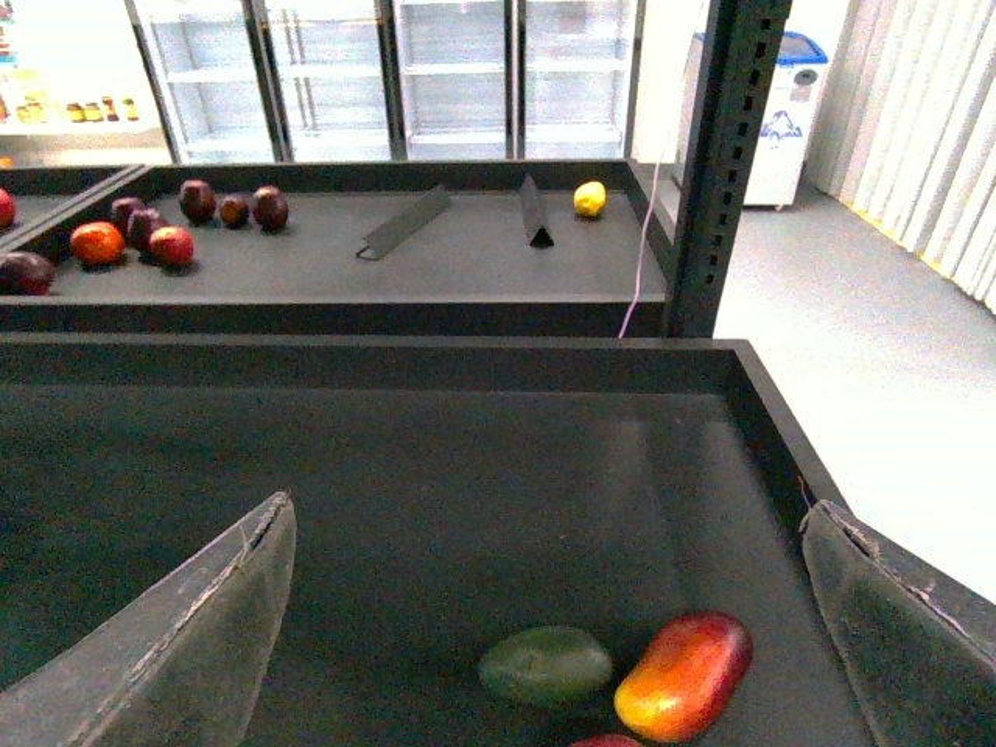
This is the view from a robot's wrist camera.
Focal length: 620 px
<question>Which way should I jog the tool to line it up with the red fruit at (x=679, y=688), left or right?</question>
<answer>Right.</answer>
<question>The red fruit at (x=679, y=688) is how far from the camera? (in centimeters) A rough figure will do. Write numbers in words.</question>
<answer>Forty-three centimetres.</answer>
<question>In image space from the wrist cam, does the gripper go up or down toward the red fruit at (x=679, y=688)?</question>
<answer>Down.</answer>
